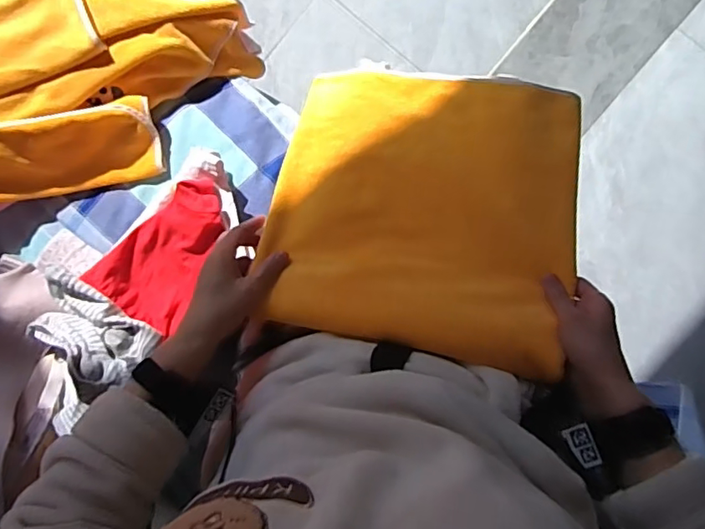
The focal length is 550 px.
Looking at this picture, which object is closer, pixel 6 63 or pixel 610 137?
pixel 6 63

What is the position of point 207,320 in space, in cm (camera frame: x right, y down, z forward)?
(-14.1, 5.4, 53.6)

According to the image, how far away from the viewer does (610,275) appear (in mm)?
1148

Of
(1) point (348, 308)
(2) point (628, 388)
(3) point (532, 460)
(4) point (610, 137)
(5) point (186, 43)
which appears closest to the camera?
(3) point (532, 460)

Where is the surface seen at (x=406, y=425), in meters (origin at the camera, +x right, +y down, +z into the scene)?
(0.041, 0.122, 0.414)

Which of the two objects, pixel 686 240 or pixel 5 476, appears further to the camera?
pixel 686 240

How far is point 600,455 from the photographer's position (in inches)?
19.02

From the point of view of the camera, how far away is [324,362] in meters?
0.53

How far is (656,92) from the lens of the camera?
1156mm

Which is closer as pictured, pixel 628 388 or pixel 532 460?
pixel 532 460

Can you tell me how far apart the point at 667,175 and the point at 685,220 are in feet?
0.34

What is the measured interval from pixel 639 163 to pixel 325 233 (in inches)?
33.22

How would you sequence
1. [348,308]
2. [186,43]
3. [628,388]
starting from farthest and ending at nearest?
1. [186,43]
2. [348,308]
3. [628,388]

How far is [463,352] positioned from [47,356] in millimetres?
560

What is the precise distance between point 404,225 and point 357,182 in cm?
7.6

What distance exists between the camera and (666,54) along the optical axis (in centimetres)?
115.7

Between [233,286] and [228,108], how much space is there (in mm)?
302

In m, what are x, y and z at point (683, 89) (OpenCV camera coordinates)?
(0.694, -0.367, 1.148)

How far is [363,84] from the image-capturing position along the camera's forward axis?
0.67 meters

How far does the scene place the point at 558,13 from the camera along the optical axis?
3.839ft

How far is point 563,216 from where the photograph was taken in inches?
23.06

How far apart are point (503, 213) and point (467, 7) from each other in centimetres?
79.7

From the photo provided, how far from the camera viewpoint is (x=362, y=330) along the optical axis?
1.835 feet
